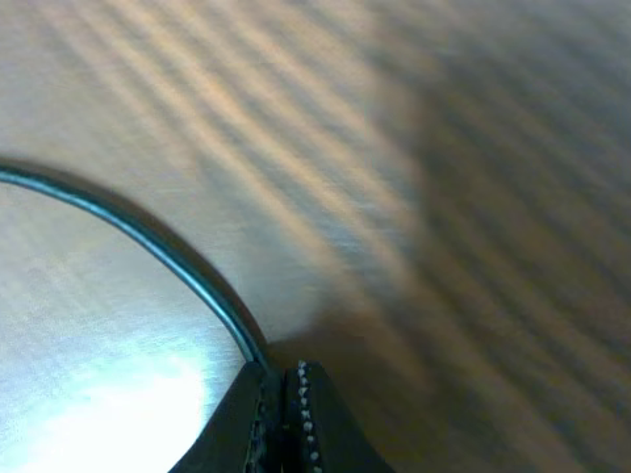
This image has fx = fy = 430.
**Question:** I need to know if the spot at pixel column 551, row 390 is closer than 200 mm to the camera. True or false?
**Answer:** true

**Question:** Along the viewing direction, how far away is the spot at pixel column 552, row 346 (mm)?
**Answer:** 102

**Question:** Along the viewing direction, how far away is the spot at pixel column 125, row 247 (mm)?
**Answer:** 104

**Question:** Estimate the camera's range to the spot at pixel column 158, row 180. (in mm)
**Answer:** 107

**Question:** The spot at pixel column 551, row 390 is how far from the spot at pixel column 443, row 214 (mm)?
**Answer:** 47

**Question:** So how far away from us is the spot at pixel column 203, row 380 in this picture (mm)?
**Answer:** 98

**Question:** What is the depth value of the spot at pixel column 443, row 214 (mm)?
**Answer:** 107

